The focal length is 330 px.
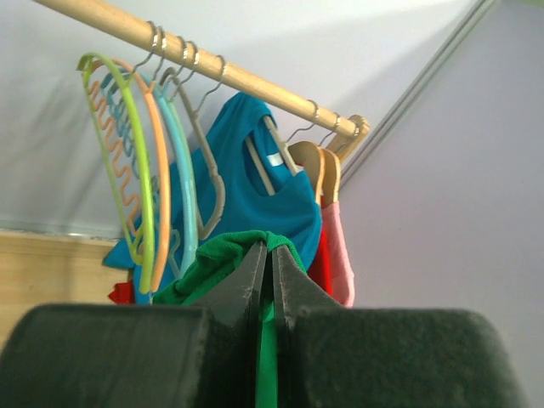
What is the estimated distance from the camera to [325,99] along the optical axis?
33.20 inches

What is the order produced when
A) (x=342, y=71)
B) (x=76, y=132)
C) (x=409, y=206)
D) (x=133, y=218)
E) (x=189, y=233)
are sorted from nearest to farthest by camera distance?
1. (x=189, y=233)
2. (x=133, y=218)
3. (x=76, y=132)
4. (x=342, y=71)
5. (x=409, y=206)

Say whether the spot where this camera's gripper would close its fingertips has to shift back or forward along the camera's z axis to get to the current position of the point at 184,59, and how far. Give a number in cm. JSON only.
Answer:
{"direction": "forward", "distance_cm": 23.7}

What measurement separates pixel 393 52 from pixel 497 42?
25.1 cm

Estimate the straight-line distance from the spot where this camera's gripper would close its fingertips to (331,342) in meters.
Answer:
0.117

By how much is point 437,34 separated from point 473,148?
0.988 feet

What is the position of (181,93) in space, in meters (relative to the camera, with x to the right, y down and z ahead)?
(-0.138, -0.172, 0.490)

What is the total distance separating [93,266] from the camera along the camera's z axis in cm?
74.7

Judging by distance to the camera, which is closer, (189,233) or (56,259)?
(189,233)

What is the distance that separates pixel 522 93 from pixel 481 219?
302mm

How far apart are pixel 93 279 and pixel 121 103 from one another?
458mm

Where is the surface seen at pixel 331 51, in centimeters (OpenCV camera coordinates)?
(13.2, -35.9, 75.0)

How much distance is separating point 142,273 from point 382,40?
0.746 meters

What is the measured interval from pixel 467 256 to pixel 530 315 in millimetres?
166

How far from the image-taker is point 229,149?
0.647 metres

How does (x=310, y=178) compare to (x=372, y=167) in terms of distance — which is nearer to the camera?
(x=310, y=178)

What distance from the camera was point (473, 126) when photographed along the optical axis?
0.813 meters

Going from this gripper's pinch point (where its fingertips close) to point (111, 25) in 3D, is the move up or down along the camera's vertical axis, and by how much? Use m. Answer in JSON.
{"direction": "up", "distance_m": 0.210}

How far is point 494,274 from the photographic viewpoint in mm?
725

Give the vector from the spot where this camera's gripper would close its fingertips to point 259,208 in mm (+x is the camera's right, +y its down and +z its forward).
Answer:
(-21, -18, 427)

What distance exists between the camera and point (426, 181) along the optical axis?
2.885ft

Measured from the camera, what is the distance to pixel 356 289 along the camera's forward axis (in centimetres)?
98.4

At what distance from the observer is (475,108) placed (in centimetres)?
81.5

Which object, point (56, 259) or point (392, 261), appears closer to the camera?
point (56, 259)

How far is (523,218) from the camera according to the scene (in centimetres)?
70.3

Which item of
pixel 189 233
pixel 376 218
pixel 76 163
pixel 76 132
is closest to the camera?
pixel 189 233

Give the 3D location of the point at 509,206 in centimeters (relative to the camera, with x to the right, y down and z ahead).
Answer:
(52.3, -0.4, 72.6)
